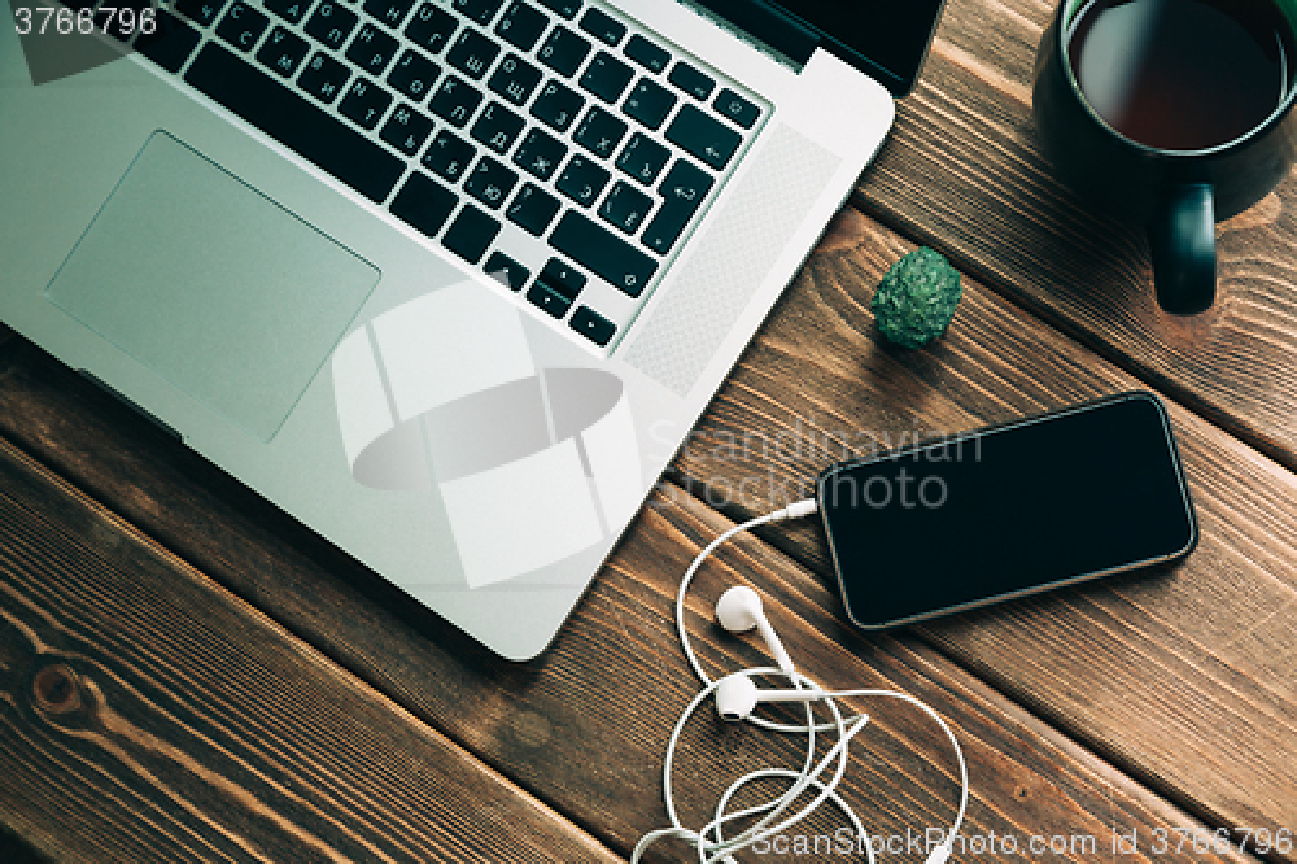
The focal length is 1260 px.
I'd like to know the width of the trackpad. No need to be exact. 4 inches
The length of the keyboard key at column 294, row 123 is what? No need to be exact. 4 inches
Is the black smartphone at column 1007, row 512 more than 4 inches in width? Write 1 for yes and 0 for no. 0
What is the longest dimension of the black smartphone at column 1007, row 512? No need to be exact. 5 inches
